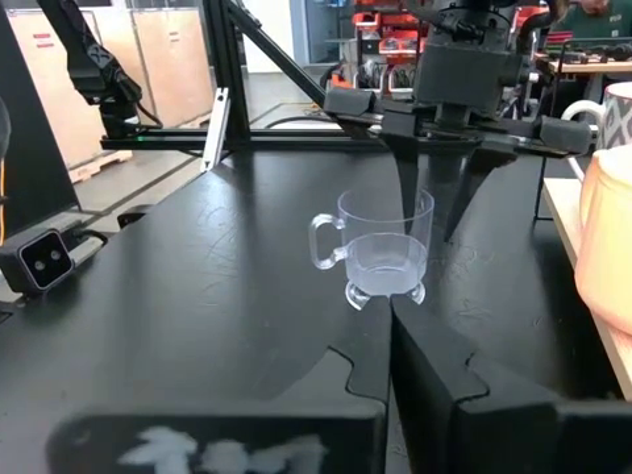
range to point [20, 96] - 202.1 cm.
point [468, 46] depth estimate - 26.5 cm.
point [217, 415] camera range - 3.7 cm.
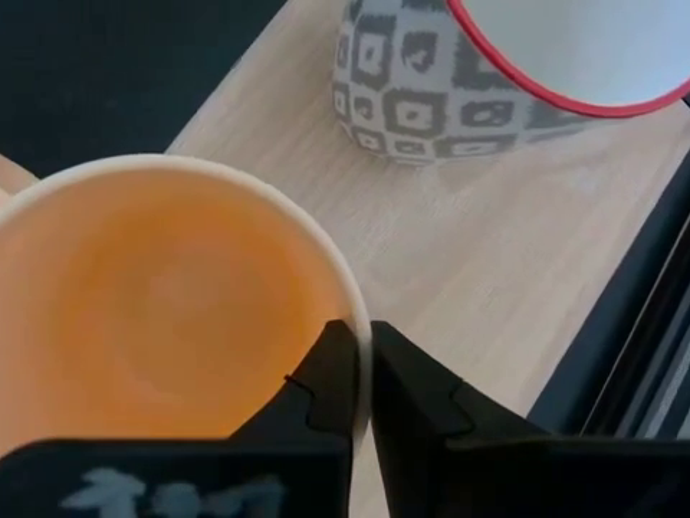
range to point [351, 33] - 13.0 cm.
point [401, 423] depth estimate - 7.4 cm.
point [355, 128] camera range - 16.0 cm.
